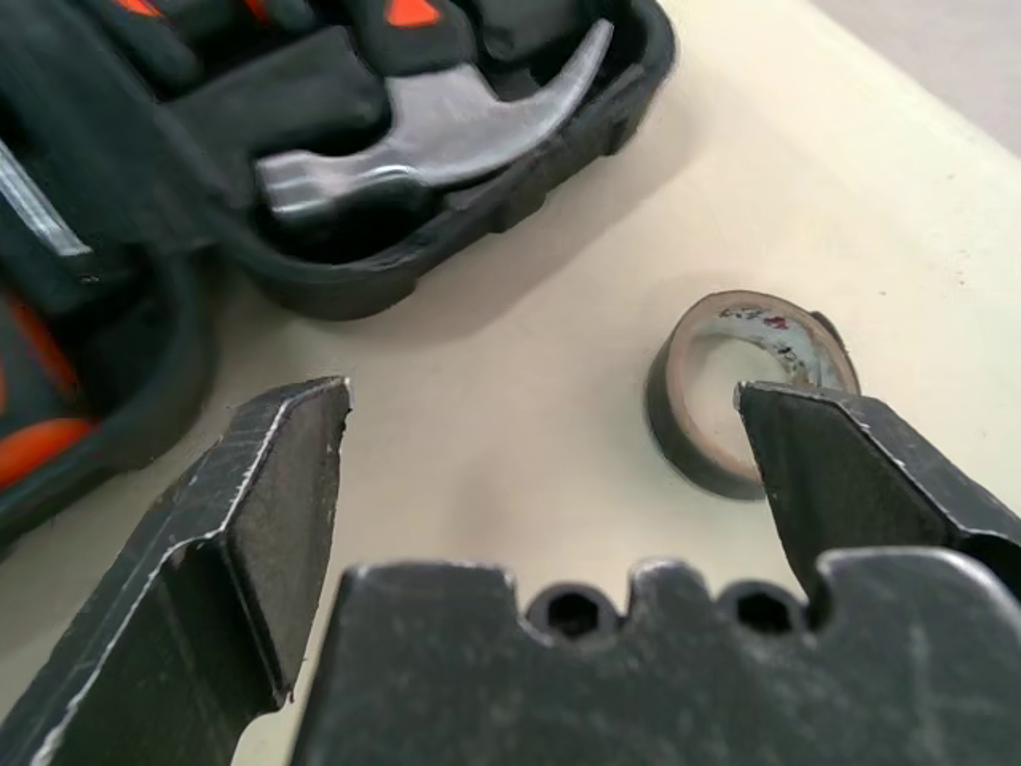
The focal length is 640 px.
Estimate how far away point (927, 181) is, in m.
0.20
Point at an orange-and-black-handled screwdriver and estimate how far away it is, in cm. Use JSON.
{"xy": [43, 418], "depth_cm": 12.6}
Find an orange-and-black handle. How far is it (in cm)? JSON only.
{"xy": [409, 39], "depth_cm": 17.1}
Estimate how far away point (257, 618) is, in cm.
6.3
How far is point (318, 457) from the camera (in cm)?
8.7
